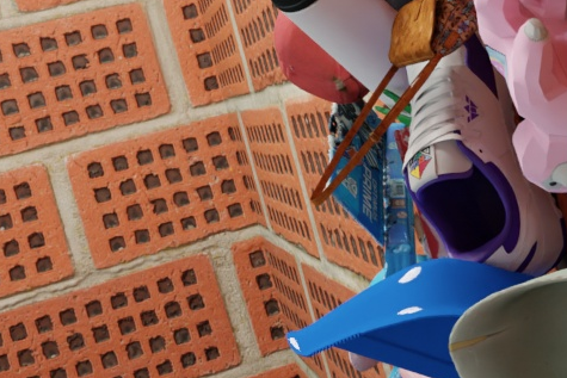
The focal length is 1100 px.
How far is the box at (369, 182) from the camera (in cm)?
110.9
